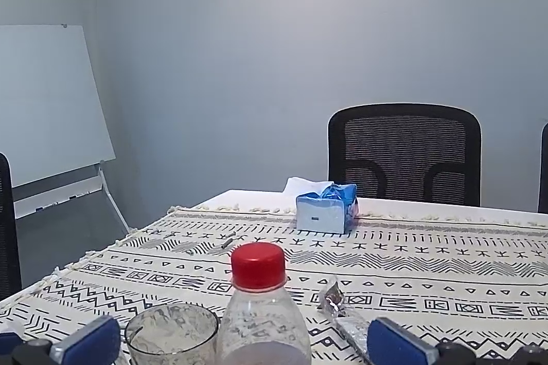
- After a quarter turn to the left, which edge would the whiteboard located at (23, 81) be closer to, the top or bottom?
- Bottom.
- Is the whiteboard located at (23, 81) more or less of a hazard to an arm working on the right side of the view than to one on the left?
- Less.
